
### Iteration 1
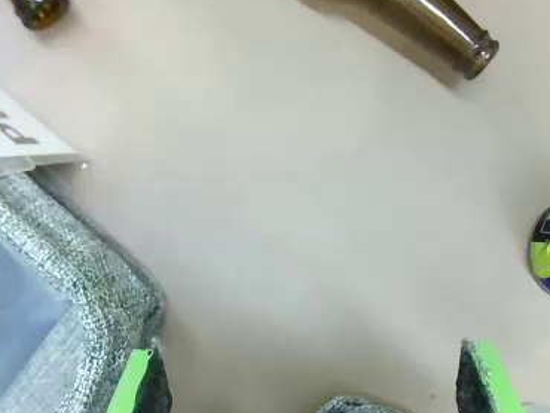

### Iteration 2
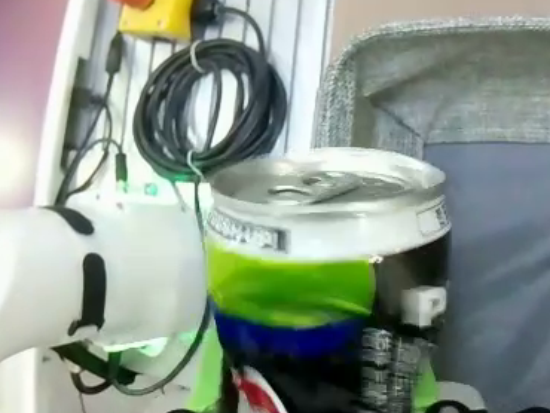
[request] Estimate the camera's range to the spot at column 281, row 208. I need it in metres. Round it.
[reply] 0.11 m.
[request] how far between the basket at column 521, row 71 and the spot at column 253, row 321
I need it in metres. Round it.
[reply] 0.22 m.
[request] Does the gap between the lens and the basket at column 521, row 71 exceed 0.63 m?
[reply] No.
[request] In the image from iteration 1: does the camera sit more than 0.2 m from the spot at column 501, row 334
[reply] Yes.
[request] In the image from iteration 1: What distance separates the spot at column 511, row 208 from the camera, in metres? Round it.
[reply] 0.27 m.
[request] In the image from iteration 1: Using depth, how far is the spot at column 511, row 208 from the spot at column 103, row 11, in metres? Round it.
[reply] 0.24 m.
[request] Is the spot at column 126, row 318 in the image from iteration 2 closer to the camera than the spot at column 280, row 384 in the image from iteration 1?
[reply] No.
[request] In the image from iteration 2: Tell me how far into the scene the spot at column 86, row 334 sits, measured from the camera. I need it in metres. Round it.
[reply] 0.42 m.
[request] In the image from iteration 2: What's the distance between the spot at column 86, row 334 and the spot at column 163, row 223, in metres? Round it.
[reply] 0.13 m.
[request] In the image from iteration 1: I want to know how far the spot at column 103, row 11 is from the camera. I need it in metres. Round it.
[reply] 0.27 m.
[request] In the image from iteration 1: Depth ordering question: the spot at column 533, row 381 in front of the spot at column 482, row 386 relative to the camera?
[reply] No.
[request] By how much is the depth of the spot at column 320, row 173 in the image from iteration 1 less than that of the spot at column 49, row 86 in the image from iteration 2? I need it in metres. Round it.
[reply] 0.33 m.
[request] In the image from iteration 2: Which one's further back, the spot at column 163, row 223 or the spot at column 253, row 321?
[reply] The spot at column 163, row 223.
